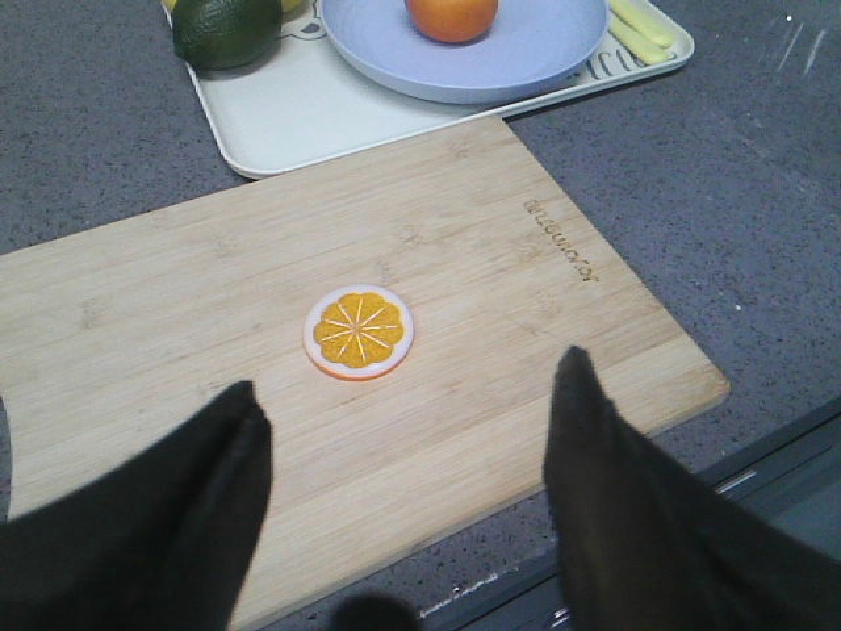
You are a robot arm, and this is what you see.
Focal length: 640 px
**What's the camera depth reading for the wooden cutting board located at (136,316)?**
33.8cm

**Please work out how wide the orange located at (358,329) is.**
5.5cm

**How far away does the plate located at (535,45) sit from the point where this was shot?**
52.5cm

